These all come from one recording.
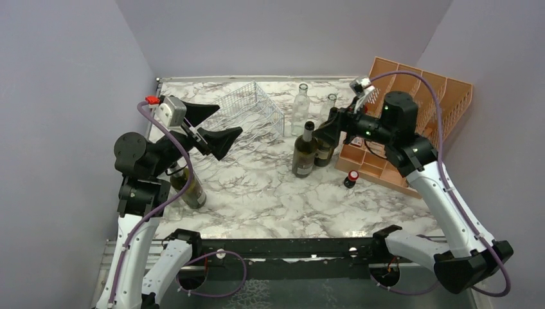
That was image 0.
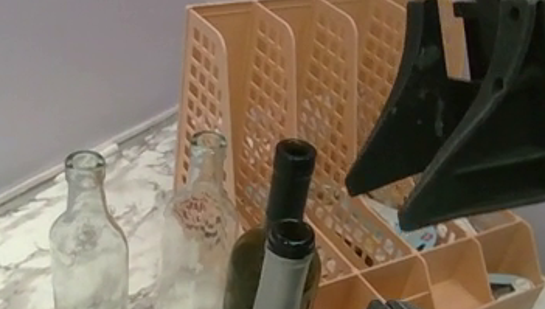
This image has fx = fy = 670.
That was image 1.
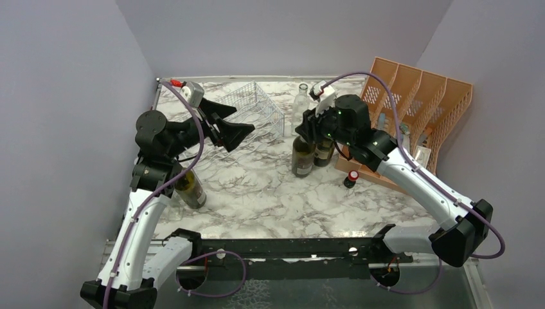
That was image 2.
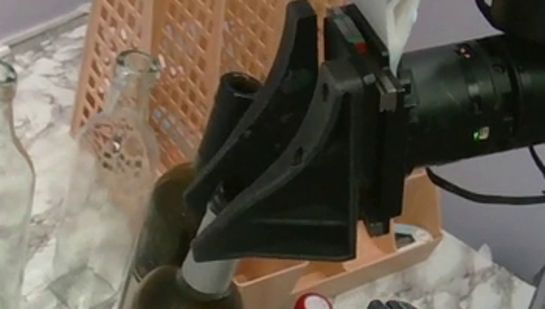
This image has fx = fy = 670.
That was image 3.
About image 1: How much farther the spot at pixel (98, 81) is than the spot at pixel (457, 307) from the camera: 7 in.
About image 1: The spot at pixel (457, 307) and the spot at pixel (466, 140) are 18 in apart.
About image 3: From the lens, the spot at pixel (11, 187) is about 18 in away.
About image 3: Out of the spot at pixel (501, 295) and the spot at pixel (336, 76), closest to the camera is the spot at pixel (336, 76).
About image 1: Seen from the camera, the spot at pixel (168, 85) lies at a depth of 42 in.
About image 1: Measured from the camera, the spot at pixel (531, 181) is 14 in away.
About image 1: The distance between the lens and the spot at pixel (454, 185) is 14 in.
